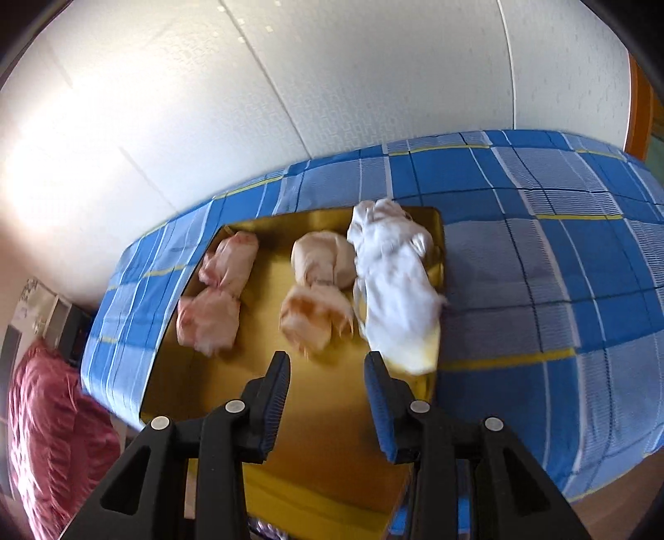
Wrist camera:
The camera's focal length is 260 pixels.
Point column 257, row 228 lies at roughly 30.6 cm from the camera.
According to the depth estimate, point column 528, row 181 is 23.2 cm from the camera.
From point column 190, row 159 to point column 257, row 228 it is 30.6 cm.
